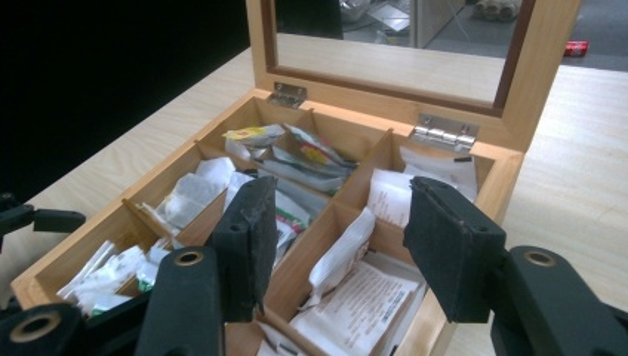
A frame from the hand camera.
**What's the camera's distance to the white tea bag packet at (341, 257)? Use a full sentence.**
The camera's distance to the white tea bag packet at (341, 257) comes out to 6.1 in.

